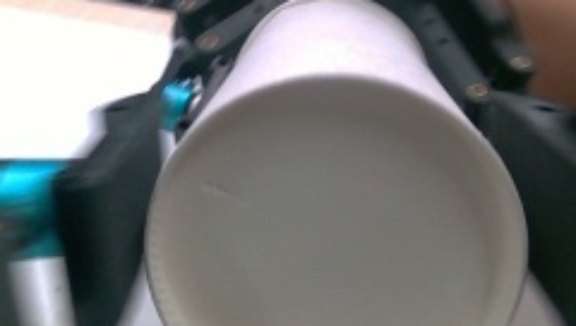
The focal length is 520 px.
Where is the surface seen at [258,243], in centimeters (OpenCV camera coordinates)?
(-0.4, 1.2, 7.8)

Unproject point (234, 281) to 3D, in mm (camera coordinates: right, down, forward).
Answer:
(-8, 18, 80)

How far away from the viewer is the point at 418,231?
0.077 meters

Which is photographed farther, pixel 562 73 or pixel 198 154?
pixel 562 73

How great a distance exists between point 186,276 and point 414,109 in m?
0.041

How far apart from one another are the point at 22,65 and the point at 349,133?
40.7 centimetres

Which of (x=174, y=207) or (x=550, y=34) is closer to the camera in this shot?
(x=174, y=207)

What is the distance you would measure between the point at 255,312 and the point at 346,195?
2.3cm

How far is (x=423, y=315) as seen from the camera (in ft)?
0.262

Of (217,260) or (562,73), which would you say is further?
(562,73)

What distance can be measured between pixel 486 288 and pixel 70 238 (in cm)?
6.0

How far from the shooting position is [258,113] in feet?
0.238

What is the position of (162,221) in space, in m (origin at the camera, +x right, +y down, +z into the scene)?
(-0.019, 0.009, 0.077)

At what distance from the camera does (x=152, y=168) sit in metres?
0.091

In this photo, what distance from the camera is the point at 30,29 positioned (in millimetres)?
464

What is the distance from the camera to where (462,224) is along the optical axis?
0.076m

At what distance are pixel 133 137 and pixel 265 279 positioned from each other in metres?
0.031

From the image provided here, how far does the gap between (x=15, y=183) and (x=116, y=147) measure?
15mm

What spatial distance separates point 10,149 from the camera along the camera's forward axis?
1.049ft

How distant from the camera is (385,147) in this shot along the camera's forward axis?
0.073m

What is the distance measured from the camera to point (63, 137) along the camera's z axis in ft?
1.113
